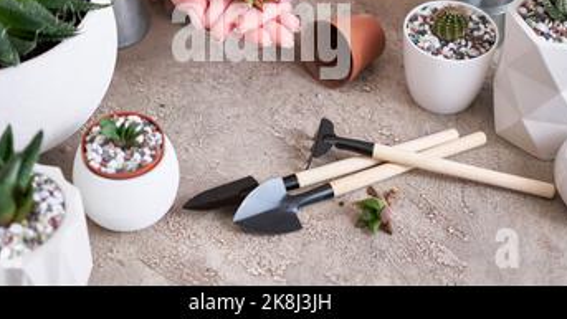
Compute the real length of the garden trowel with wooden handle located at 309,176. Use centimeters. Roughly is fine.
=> 21 centimetres.
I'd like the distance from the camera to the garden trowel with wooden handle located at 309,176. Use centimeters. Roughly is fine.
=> 105 centimetres.
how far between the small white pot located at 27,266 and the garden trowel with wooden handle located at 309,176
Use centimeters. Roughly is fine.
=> 24 centimetres.
